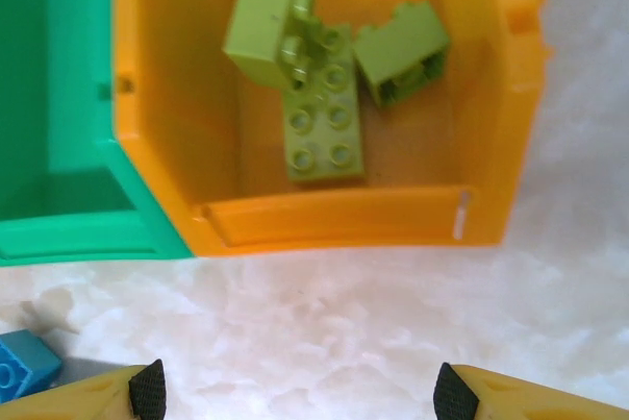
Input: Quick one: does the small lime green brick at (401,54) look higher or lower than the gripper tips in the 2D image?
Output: Higher
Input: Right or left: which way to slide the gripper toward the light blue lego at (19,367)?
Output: Left
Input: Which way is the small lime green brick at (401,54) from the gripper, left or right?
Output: Right
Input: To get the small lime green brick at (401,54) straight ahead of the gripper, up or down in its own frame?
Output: Up
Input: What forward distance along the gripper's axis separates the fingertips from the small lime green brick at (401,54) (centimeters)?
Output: 9.5 cm
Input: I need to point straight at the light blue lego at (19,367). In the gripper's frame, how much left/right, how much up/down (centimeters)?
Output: Left by 14.8 cm, down by 8.8 cm
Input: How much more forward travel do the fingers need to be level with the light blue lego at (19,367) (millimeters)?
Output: 96 mm
